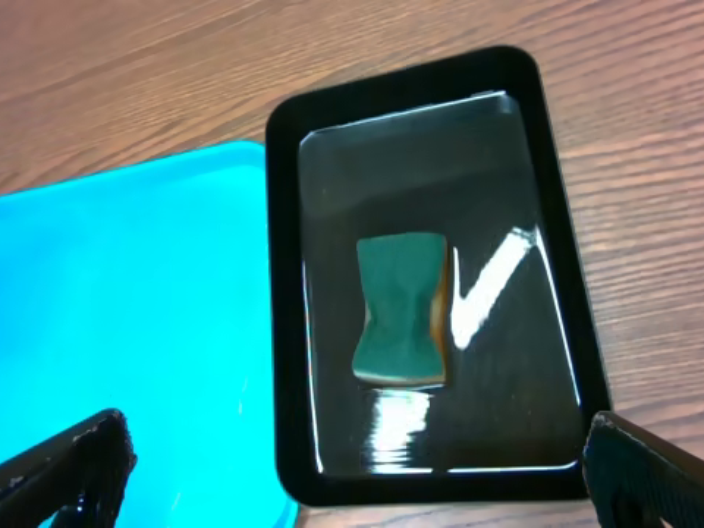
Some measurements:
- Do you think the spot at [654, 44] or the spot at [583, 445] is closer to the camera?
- In this photo, of the spot at [654, 44] and the spot at [583, 445], the one closer to the camera is the spot at [583, 445].
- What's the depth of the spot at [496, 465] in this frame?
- The spot at [496, 465] lies at roughly 11.0 inches from the camera.
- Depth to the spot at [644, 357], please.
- From the viewpoint of this photo, the spot at [644, 357] is 10.8 inches away.
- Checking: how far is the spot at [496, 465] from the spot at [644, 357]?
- The distance from the spot at [496, 465] to the spot at [644, 357] is 4.2 inches.
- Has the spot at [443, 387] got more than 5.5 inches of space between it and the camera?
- Yes.
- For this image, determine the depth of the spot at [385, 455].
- The camera's distance to the spot at [385, 455] comes out to 11.8 inches.
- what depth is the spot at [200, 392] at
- The spot at [200, 392] has a depth from the camera of 13.7 inches.
